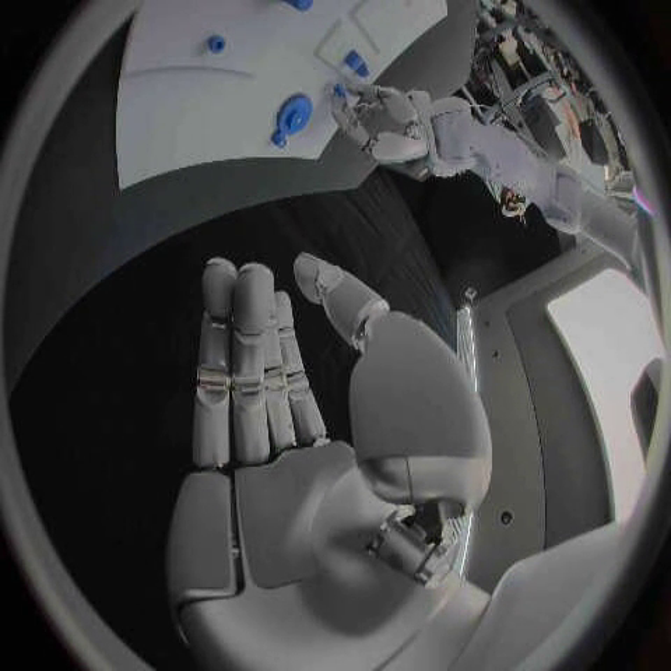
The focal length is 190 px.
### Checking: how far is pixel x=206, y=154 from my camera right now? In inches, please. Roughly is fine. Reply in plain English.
The distance between the lens and pixel x=206, y=154 is 7 inches.

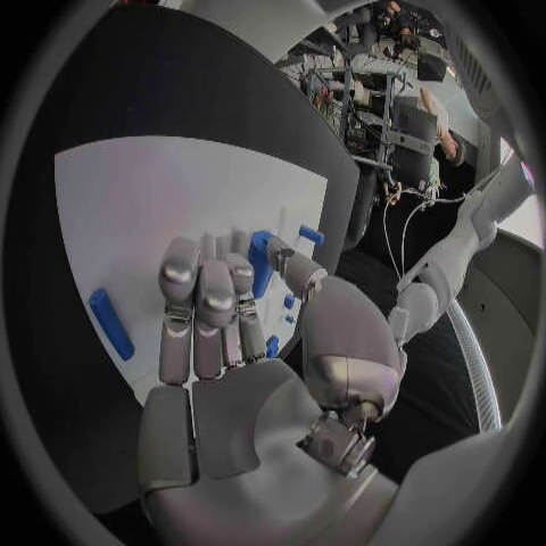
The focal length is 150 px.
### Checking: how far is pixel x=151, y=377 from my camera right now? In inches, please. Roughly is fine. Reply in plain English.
The distance between the lens and pixel x=151, y=377 is 5 inches.

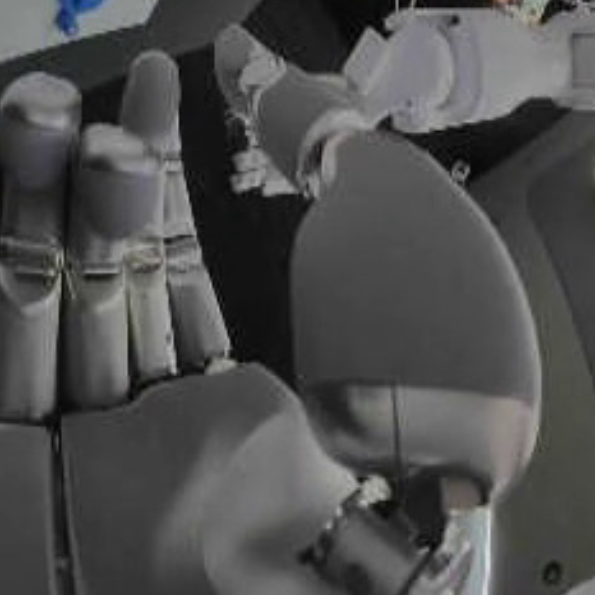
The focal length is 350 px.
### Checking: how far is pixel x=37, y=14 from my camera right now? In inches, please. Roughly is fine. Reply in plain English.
The distance between the lens and pixel x=37, y=14 is 8 inches.

